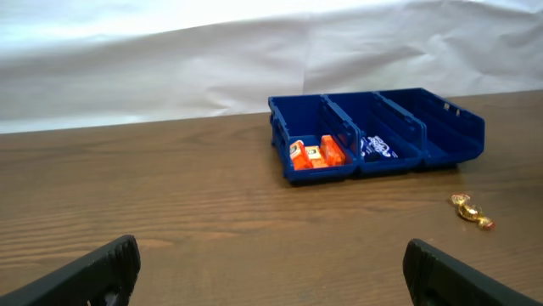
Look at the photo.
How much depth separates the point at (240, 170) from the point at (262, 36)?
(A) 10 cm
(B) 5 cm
(A)
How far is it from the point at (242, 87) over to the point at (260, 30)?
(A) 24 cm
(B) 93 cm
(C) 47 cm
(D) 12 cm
(D)
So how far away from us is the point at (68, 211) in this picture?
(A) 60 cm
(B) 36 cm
(B)
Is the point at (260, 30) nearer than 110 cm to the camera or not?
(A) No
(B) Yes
(B)
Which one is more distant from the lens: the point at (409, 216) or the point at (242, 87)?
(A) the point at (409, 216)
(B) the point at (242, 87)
(B)
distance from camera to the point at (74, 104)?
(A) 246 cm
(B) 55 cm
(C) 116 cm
(B)
